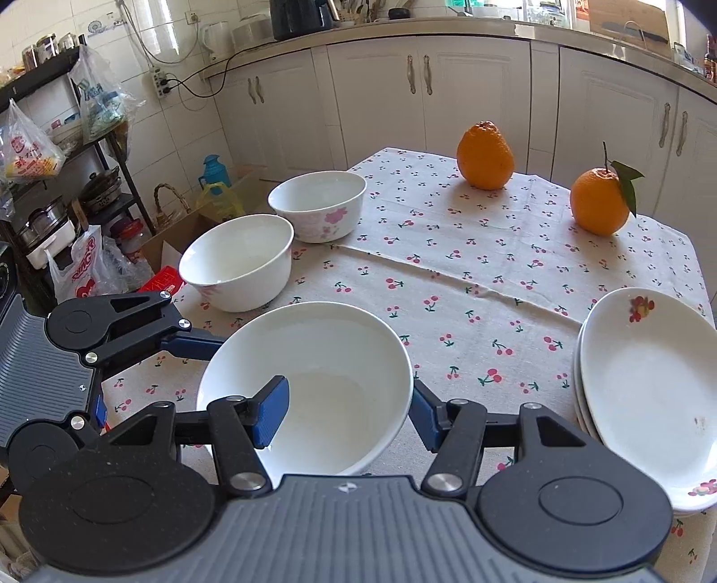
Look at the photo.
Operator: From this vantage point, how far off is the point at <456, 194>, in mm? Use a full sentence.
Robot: The camera depth at the point at <456, 194> is 411 mm.
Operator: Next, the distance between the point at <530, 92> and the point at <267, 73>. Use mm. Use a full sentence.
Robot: The estimated distance from the point at <267, 73> to the point at <530, 92> is 1105 mm.
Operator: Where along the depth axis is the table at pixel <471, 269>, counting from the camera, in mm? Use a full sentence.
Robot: In camera coordinates, the table at pixel <471, 269> has a depth of 302 mm.
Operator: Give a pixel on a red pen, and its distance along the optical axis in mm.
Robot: I can't answer that: there isn't a red pen in the photo.
